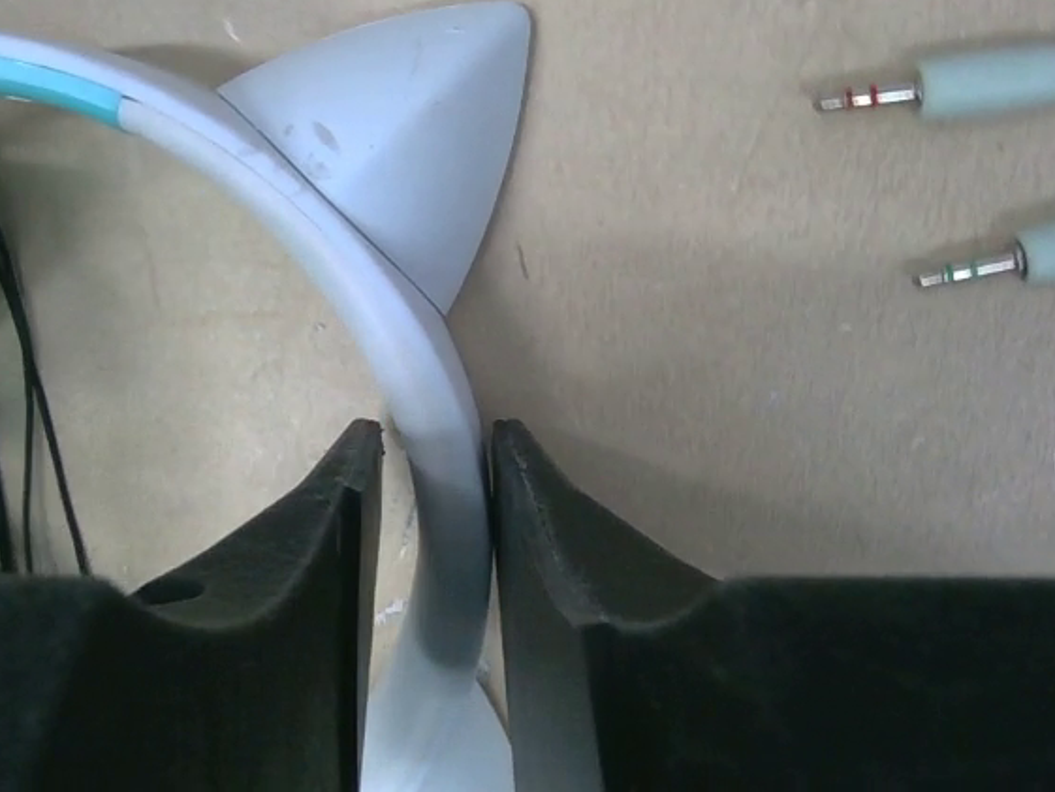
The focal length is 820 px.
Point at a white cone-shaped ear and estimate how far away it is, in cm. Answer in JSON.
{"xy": [382, 106], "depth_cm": 13.1}
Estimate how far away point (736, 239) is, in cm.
13.7
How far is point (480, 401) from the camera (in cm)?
15.5
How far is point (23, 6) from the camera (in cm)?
15.2
